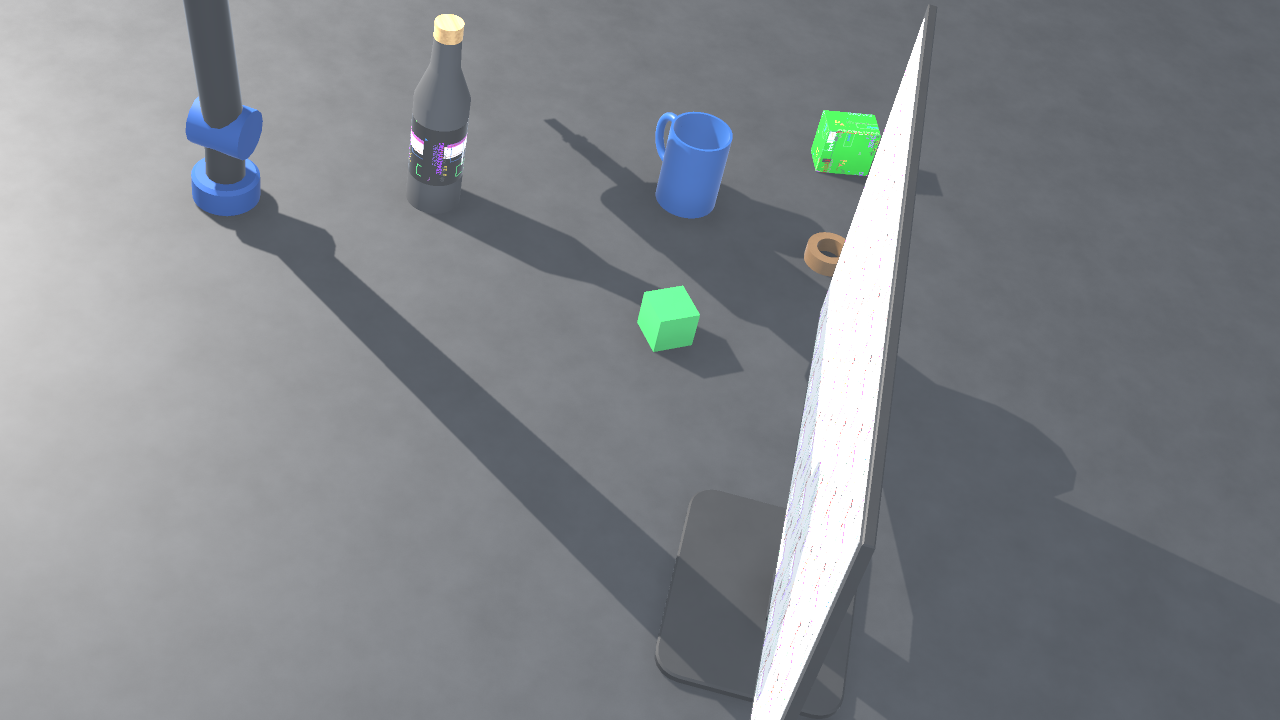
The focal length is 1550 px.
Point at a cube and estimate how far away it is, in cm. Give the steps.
Position in the image: (668, 318)
Edges: (638, 323), (698, 313)
Size in pixels = √((698 - 638)² + (323 - 313)²) = 61 px
Physical size ≈ 6.6 cm
Depth = focal length × physical size / size in pixels = 1550 × 6.6 / 61 = 167.7 cm
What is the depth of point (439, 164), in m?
1.666
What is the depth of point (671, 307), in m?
1.610
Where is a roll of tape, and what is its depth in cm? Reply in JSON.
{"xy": [820, 259], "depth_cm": 174.3}
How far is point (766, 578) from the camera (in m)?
1.431
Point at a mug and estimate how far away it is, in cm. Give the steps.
Position in the image: (691, 162)
Edges: (694, 112), (694, 217)
Size in pixels = 217 - 112 = 105 px
Physical size ≈ 11.9 cm
Depth = focal length × physical size / size in pixels = 1550 × 11.9 / 105 = 175.7 cm
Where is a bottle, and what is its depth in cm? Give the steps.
Position in the image: (439, 124)
Edges: (412, 111), (468, 116)
Size in pixels = √((468 - 412)² + (116 - 111)²) = 56 px
Physical size ≈ 5.8 cm
Depth = focal length × physical size / size in pixels = 1550 × 5.8 / 56 = 160.5 cm
